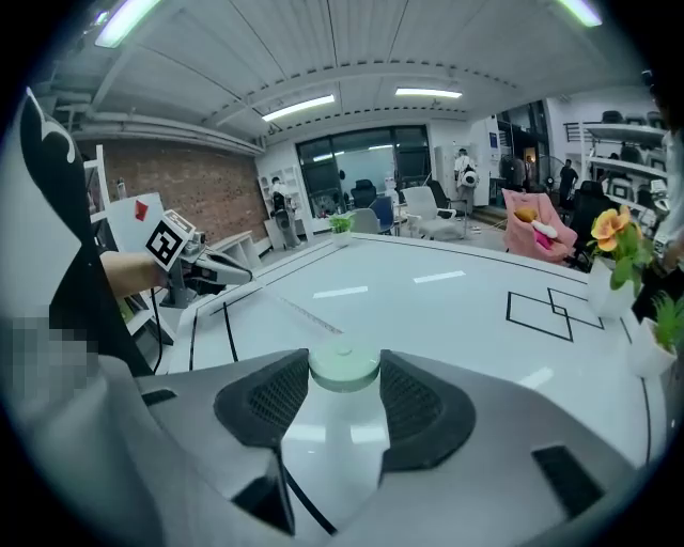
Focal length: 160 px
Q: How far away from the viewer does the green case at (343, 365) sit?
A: 94 mm
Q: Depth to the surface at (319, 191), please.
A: 4219 mm
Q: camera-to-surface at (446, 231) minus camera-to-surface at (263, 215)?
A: -2177 mm
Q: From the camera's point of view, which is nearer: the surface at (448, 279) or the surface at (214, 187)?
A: the surface at (448, 279)
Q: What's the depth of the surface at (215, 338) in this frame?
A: 218 mm
